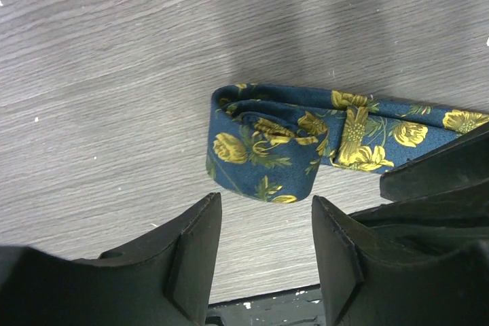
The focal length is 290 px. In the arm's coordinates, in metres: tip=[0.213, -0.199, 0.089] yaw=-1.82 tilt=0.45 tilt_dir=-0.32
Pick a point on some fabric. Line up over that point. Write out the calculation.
Fabric: pixel (285, 129)
Going straight down, the gripper lands at: (264, 180)
Error right in the image: about 0.013 m
Error up in the image: about 0.025 m
Image right, in the arm's axes = (cos(yaw), sin(yaw)) = (cos(-1.82), sin(-1.82)) = (-0.247, -0.969)
Image up, in the arm's axes = (-sin(yaw), cos(yaw)) = (0.969, -0.247)
Move = error right * image right + error up * image up = 0.013 * (-0.247, -0.969) + 0.025 * (0.969, -0.247) = (0.021, -0.019) m
New position = tip + move = (0.213, -0.199) + (0.021, -0.019) = (0.234, -0.218) m
Length of the move = sqrt(0.021^2 + (-0.019)^2) = 0.028 m
Lined up to begin with (within 0.02 m)? 0.028 >= 0.02, so no
